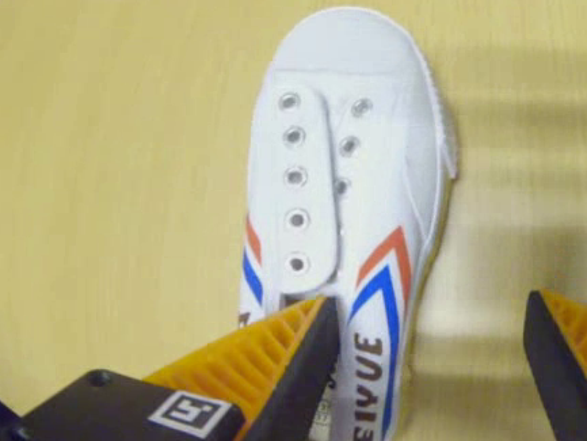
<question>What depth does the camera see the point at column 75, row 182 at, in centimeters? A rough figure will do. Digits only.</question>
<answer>29</answer>
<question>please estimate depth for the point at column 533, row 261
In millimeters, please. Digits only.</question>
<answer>168</answer>
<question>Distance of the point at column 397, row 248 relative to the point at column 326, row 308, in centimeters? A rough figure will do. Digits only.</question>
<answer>4</answer>
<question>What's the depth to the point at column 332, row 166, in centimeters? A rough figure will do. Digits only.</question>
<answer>17</answer>
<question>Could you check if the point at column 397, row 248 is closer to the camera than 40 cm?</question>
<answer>Yes.</answer>
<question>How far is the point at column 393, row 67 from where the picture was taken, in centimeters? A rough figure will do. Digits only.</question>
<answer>16</answer>
